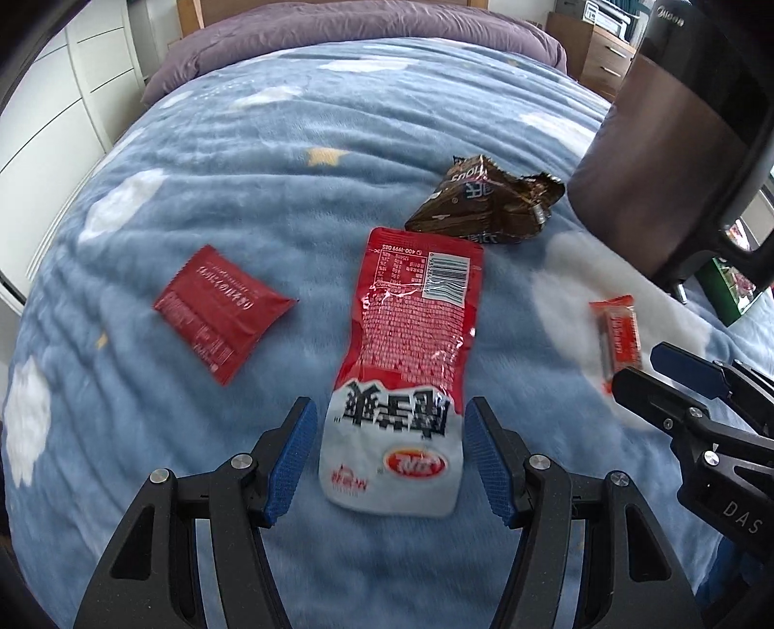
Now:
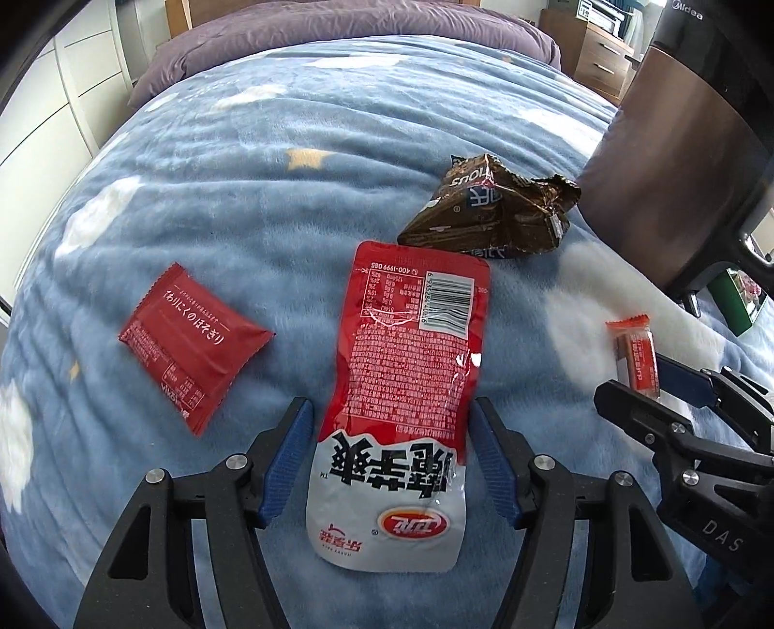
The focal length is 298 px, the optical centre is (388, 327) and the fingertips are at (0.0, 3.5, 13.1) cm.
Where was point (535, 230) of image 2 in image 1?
[521, 218]
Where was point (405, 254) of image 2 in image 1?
[411, 238]
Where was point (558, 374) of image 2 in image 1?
[544, 341]
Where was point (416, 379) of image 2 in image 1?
[419, 337]
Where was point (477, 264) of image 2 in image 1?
[472, 247]
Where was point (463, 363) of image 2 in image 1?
[460, 326]
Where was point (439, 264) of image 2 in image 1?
[440, 247]
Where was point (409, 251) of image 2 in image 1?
[414, 236]
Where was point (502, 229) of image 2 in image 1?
[494, 218]
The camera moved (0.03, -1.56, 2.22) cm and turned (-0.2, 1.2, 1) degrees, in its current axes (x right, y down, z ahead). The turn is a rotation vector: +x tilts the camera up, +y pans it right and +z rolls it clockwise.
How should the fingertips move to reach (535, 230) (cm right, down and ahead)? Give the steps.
Same point in image 1: (521, 218)
Lens distortion: noticeable, but triangulation still works here
Without the rotation = (521, 218) rotated by (0.2, -1.2, -1) degrees = (512, 216)
Parallax in x = 512 - 535 = -23 px
Pixels from centre = 512 - 388 = 124 px
Depth = (focal length * move right - pixels from centre * move ahead) / parallax = (298 * 0.03 - 124 * 2.22) / (-23) = (8.94 - 275.28) / (-23) = -266.34 / (-23) = 11.6 cm
Right of the camera ~ 6.6 cm
Down from the camera ~ -4.3 cm
Offset = (right, down, depth) - fingertips = (6.6, -4.3, 11.6) - (0.0, 3.5, 13.1) = (6.6, -7.8, -1.5) cm
If I closed now, would that point be between the fingertips? no
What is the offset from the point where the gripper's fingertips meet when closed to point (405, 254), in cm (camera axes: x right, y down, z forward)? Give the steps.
Same point in image 1: (411, 238)
Lens distortion: too large to triangulate
Estimated depth ~ 13.4 cm
Right of the camera = (x - centre x) * depth / focal length = (405 - 388) * 13.4 / 298 = 0.8 cm
Down from the camera = (y - centre y) * depth / focal length = (254 - 327) * 13.4 / 298 = -3.3 cm
Offset = (right, down, depth) - fingertips = (0.8, -3.3, 13.4) - (0.0, 3.5, 13.1) = (0.8, -6.8, 0.3) cm
If I closed now, would that point be between the fingertips? no
